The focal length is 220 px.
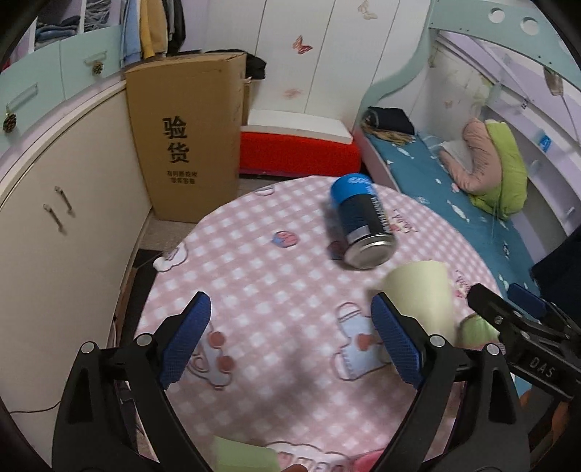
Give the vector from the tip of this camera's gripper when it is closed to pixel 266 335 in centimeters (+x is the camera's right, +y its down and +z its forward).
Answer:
(-2.3, 6.3, 6.7)

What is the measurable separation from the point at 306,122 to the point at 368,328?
133.2 cm

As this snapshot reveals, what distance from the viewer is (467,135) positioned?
106.1 centimetres

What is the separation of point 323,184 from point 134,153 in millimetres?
900

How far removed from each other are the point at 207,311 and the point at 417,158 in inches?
58.43

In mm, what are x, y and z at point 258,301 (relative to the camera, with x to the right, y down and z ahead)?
(-33, 69, 219)

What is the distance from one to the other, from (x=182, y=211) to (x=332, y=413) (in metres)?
1.130

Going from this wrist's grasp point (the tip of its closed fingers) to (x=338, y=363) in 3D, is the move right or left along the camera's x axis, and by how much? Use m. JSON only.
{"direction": "right", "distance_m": 0.047}

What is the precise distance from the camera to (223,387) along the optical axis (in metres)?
0.157

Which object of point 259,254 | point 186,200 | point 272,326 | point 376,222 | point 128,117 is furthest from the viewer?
point 186,200

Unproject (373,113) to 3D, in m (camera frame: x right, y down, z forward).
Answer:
(0.520, -0.761, 1.193)

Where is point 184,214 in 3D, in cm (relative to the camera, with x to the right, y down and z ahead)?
(-56.3, -10.4, 108.1)

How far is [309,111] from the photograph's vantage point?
1.375 meters

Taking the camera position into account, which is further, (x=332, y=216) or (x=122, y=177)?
(x=122, y=177)

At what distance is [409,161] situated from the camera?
1.140m

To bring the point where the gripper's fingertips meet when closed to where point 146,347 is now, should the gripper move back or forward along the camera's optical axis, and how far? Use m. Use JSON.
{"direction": "back", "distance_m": 0.068}

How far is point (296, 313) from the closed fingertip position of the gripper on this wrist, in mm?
99

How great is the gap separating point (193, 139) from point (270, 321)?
2.664 feet

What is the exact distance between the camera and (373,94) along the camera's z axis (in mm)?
1246

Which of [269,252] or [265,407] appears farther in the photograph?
[269,252]

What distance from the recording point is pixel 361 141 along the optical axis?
4.420 ft

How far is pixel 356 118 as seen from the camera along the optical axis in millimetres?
1409

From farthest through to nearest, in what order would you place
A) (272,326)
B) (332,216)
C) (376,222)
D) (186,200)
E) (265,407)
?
(186,200)
(332,216)
(376,222)
(272,326)
(265,407)

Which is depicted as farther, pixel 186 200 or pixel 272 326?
pixel 186 200

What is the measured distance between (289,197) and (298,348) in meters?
0.210

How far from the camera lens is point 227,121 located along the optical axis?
0.740 meters

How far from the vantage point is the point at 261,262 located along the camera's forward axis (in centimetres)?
24.9
